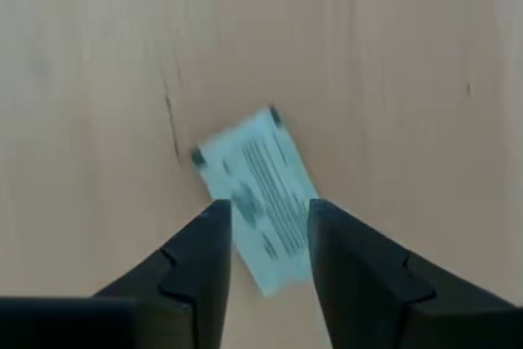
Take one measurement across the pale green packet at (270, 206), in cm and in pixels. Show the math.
Real size ≈ 5.9 cm
Endpoints: (231, 128), (307, 279)
Size in the image = √((307 - 231)² + (279 - 128)²) = 169 px
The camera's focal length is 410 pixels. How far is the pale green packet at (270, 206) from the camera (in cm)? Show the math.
Distance = focal length · real size / size in the image = 410 · 5.9 / 169 = 14.3 cm
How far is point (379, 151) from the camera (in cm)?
13.9
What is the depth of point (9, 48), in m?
0.137
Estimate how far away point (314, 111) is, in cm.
13.8
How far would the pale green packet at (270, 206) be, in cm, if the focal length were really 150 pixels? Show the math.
Distance = focal length · real size / size in the image = 150 · 5.9 / 169 = 5.2 cm
